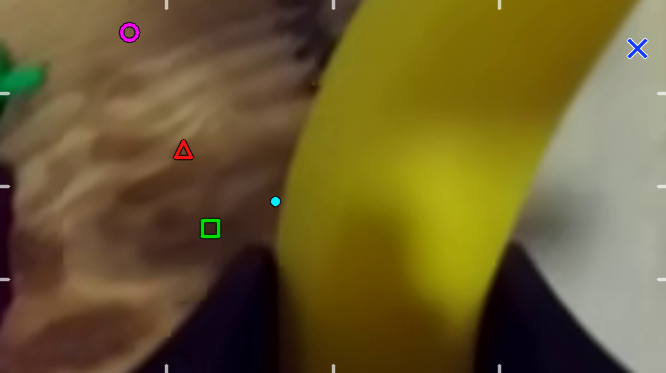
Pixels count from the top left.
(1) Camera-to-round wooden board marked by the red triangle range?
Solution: That's 32.3 centimeters.
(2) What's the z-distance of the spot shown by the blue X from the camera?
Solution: Estimated at 31.5 centimeters.
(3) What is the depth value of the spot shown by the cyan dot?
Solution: The camera is 32.1 centimeters from the spot shown by the cyan dot.
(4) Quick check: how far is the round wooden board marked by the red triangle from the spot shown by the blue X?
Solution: Around 17.5 centimeters.
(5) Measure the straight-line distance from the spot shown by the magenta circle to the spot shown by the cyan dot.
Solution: roughly 8.5 centimeters
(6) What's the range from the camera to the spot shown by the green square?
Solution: About 32.4 centimeters.
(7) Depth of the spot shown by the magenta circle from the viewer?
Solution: It's about 32.3 centimeters away.
